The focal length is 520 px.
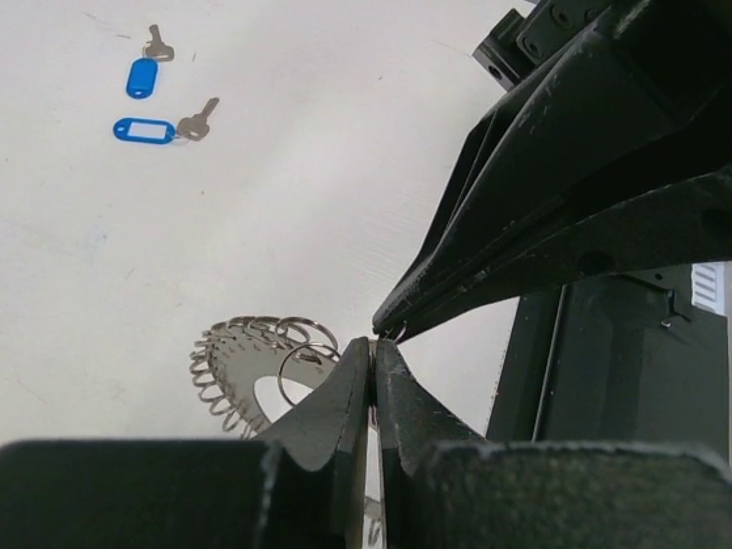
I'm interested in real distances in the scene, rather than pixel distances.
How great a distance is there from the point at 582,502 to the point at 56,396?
35.0cm

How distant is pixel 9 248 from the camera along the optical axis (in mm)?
357

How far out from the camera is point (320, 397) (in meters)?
0.10

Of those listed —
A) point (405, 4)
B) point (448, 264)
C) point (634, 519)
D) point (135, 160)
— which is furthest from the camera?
point (405, 4)

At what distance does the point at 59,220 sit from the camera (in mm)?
374

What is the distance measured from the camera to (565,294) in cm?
40.4

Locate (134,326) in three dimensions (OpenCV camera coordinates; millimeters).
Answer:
(-153, 35, 340)

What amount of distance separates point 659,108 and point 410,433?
6.8cm

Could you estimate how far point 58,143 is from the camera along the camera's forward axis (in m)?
0.41

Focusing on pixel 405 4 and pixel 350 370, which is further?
pixel 405 4

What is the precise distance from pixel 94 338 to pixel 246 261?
0.11 meters

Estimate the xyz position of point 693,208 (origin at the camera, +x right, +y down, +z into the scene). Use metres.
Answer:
(0.063, -0.012, 0.096)

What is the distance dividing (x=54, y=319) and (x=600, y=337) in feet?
1.26

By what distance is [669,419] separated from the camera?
35.1 centimetres

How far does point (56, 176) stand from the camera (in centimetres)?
39.3

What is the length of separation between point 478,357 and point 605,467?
34.2 centimetres

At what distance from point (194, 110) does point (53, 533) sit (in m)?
0.46

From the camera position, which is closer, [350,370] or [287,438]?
[287,438]

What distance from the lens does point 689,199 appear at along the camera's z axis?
3.76 inches

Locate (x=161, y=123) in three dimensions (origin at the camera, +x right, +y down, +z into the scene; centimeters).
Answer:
(-16.9, -12.5, 43.2)

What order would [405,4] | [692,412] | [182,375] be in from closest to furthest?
[182,375] < [692,412] < [405,4]

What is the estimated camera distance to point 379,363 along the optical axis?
0.402 feet
